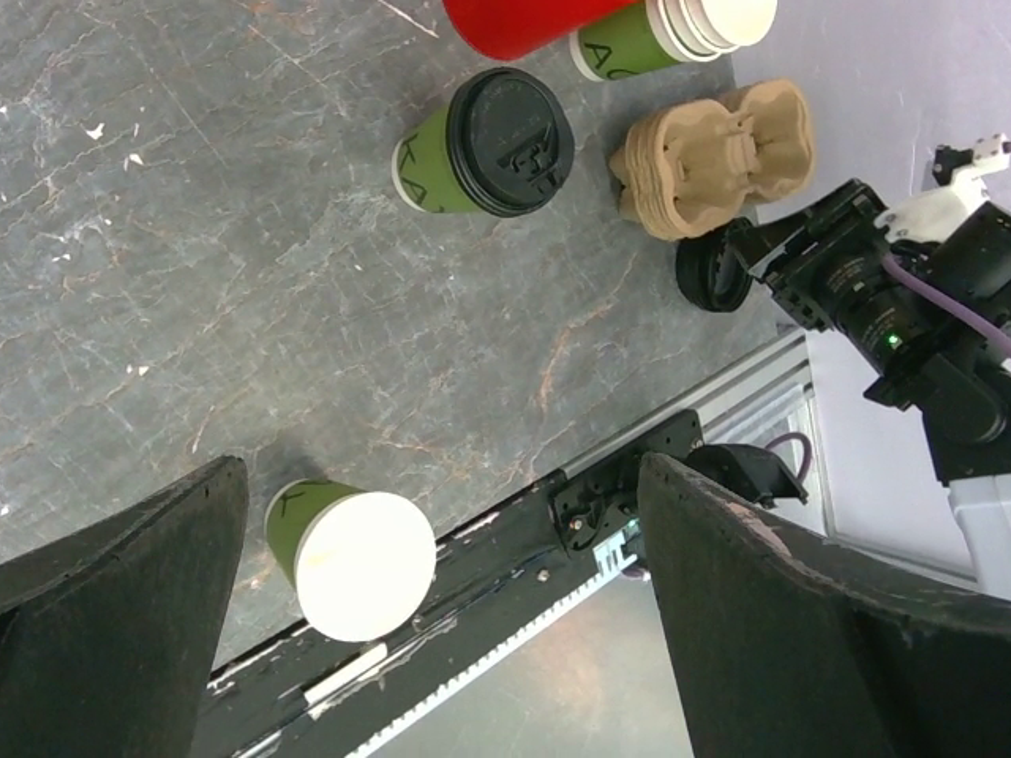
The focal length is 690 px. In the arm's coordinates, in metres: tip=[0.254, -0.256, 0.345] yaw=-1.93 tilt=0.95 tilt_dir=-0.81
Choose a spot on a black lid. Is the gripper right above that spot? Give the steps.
Black lid: pixel (509, 133)
Where the gripper would land: (168, 382)
Offset right in the picture ≈ 0.179 m
Offset up in the picture ≈ 0.152 m
Picture right, in the arm's axes = (cos(yaw), sin(yaw)) = (cos(-1.93), sin(-1.93)) = (-0.352, -0.936)
Picture up, in the arm's axes = (-sin(yaw), cos(yaw)) = (0.936, -0.352)
Move = offset right * picture right + offset up * picture up = 0.179 * (-0.352, -0.936) + 0.152 * (0.936, -0.352) = (0.079, -0.221) m
Goal = tip + move = (0.254, -0.256) + (0.079, -0.221) = (0.333, -0.477) m
Length of the move = sqrt(0.079^2 + (-0.221)^2) = 0.235 m
Lined up (within 0.02 m)? 0.235 >= 0.02, so no
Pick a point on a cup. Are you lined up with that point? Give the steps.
Cup: pixel (351, 544)
Where the gripper would land: (168, 382)
Offset right in the picture ≈ 0.079 m
Offset up in the picture ≈ -0.090 m
Picture right, in the arm's axes = (cos(yaw), sin(yaw)) = (cos(-1.93), sin(-1.93)) = (-0.352, -0.936)
Picture up, in the arm's axes = (-sin(yaw), cos(yaw)) = (0.936, -0.352)
Move = offset right * picture right + offset up * picture up = 0.079 * (-0.352, -0.936) + (-0.090) * (0.936, -0.352) = (-0.112, -0.042) m
Goal = tip + move = (0.254, -0.256) + (-0.112, -0.042) = (0.142, -0.298) m
Length of the move = sqrt((-0.112)^2 + (-0.042)^2) = 0.120 m
Lined up (within 0.02 m)? 0.120 >= 0.02, so no
